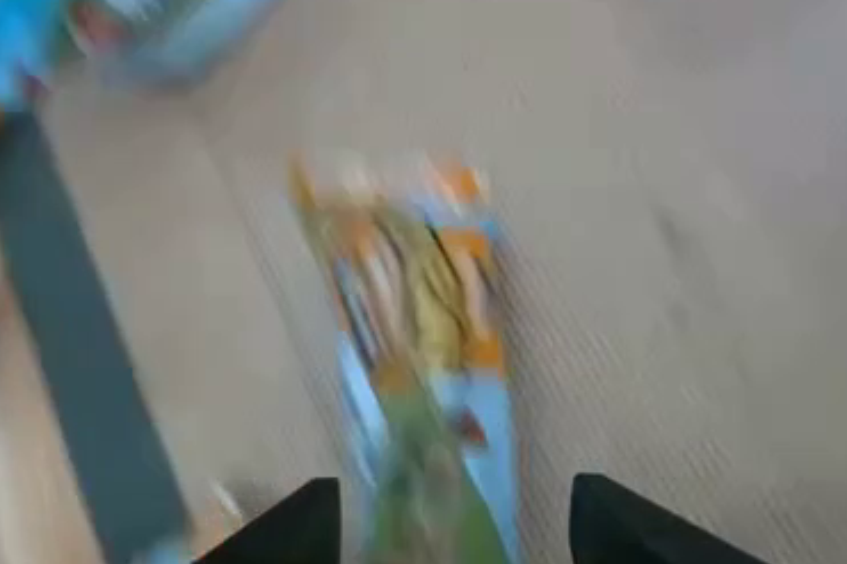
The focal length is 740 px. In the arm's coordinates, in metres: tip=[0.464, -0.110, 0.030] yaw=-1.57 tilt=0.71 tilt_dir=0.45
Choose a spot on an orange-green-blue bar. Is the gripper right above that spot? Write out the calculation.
Orange-green-blue bar: at (423, 357)
Spot straight below the gripper: (471, 515)
Gap right in the picture ≈ -0.007 m
Gap up in the picture ≈ 0.026 m
Picture right, in the arm's axes = (cos(yaw), sin(yaw)) = (cos(-1.57), sin(-1.57)) = (0.001, -1.000)
Picture up, in the arm's axes = (-sin(yaw), cos(yaw)) = (1.000, 0.001)
Move = gap right · picture right + gap up · picture up = -0.007 · (0.001, -1.000) + 0.026 · (1.000, 0.001) = (0.026, 0.007) m
Target = tip + move = (0.464, -0.110) + (0.026, 0.007) = (0.490, -0.103) m
Length of the move = √(0.026² + 0.007²) = 0.027 m
Lined up (within 0.02 m)? 0.027 ≥ 0.02, so no
